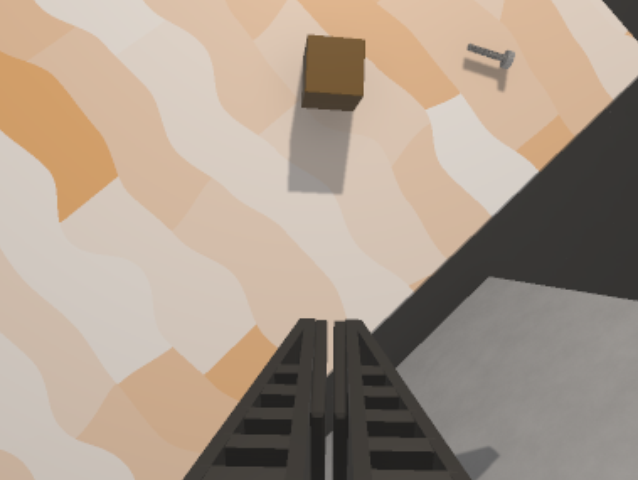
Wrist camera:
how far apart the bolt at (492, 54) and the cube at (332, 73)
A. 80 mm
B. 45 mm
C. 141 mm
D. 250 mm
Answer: C
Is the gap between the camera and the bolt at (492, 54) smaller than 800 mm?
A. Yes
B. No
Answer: A
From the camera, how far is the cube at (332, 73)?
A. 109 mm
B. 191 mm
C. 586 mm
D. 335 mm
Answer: D
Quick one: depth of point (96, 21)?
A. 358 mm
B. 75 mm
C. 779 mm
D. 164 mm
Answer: A
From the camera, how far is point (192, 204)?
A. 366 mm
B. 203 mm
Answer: A
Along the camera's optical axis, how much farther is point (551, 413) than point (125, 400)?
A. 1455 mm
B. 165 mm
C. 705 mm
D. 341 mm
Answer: D
